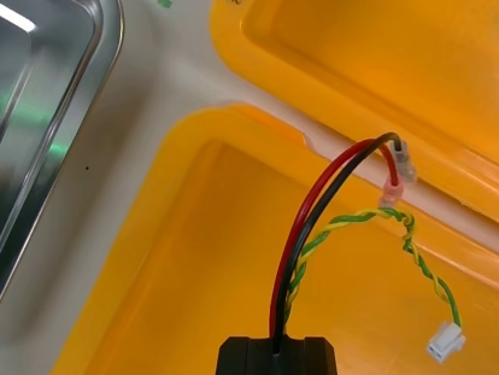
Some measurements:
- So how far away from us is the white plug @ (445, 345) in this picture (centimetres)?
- about 28.4 centimetres
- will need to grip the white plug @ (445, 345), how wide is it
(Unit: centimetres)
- about 1.6 centimetres
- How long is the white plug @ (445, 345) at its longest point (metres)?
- about 0.026 metres
